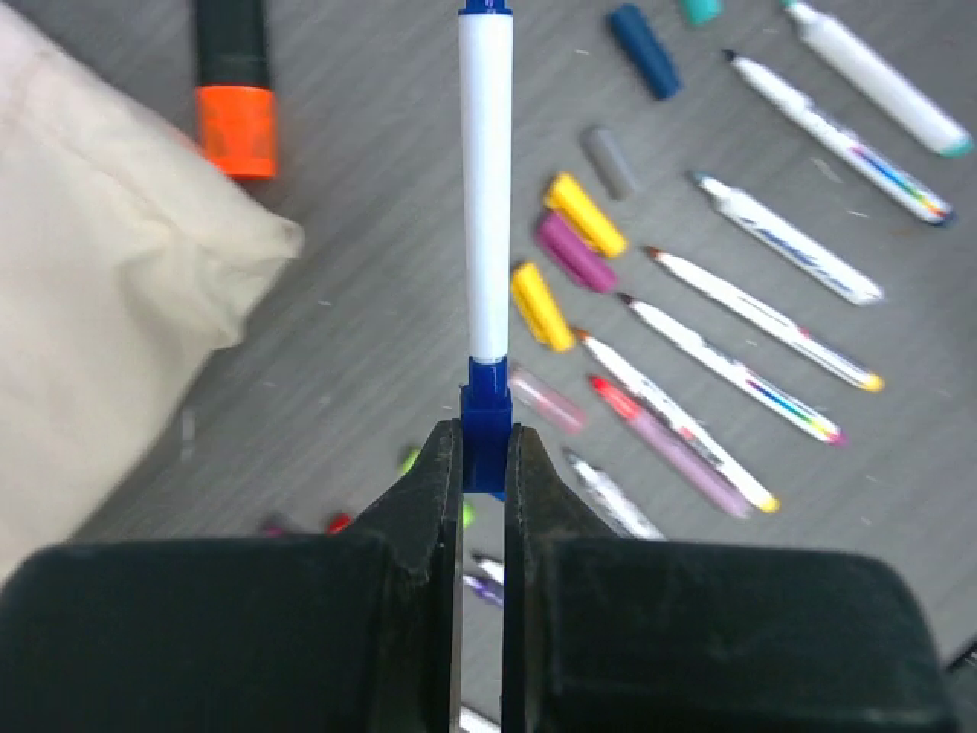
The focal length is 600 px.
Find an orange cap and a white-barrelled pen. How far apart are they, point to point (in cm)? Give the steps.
Orange cap: pixel (237, 133), depth ~ 22.6 cm
White-barrelled pen: pixel (486, 199), depth ~ 11.6 cm
Offset in the image plane ~ 11.1 cm
Depth offset = 22.6 - 11.6 = 11.0 cm
Distance = sqrt(offset in the image plane**2 + depth offset**2) = sqrt(11.1**2 + 11.0**2) = 15.6 cm
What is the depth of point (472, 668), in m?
0.298
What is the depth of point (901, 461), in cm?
30.8
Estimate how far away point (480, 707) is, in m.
0.303
